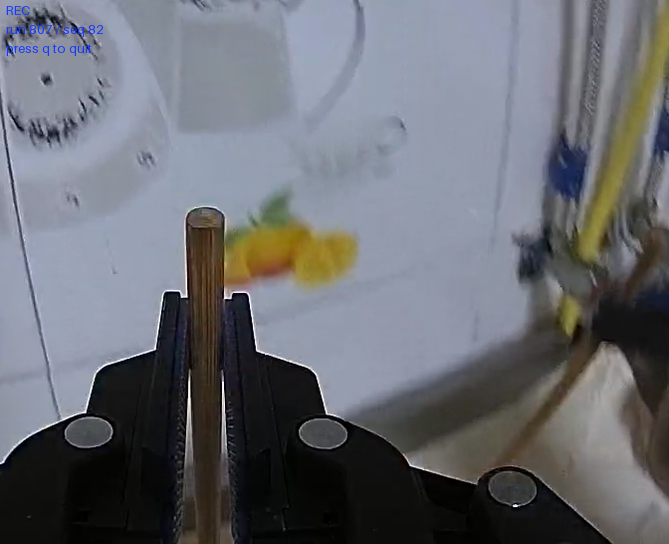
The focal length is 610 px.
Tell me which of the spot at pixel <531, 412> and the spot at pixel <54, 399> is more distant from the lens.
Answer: the spot at pixel <531, 412>
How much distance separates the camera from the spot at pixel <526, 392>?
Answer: 0.560 m
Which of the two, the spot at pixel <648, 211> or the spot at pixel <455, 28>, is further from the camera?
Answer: the spot at pixel <648, 211>
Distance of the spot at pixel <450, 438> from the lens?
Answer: 0.514 m
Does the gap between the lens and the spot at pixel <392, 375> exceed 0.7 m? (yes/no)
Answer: no
